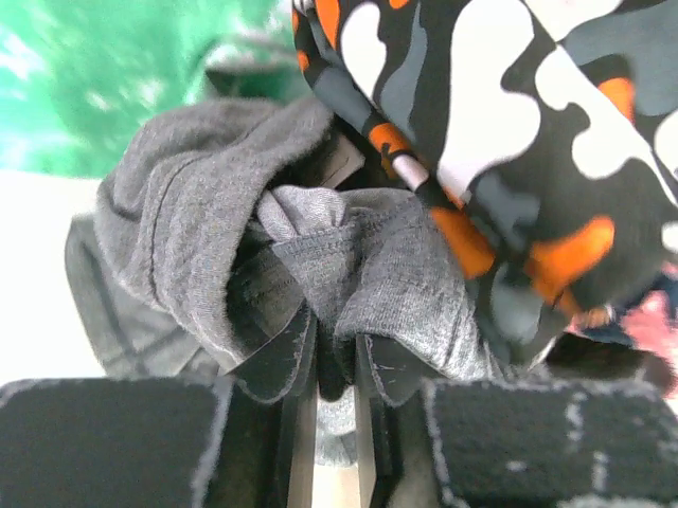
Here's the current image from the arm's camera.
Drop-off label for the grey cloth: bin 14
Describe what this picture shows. A dark two-fingered gripper is pinching a bunched grey cloth, with a camouflage-patterned cloth beside it and a shiny green surface at the top left.
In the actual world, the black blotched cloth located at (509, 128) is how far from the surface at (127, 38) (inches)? 11.6 inches.
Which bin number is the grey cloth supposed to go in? The grey cloth should go in bin 14.
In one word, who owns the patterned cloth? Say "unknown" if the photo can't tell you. Unknown
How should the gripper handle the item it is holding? Keep a firm pinch on the bunched fabric and lift slowly so it doesn't drag the other cloth along.
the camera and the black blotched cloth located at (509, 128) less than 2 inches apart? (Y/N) N.
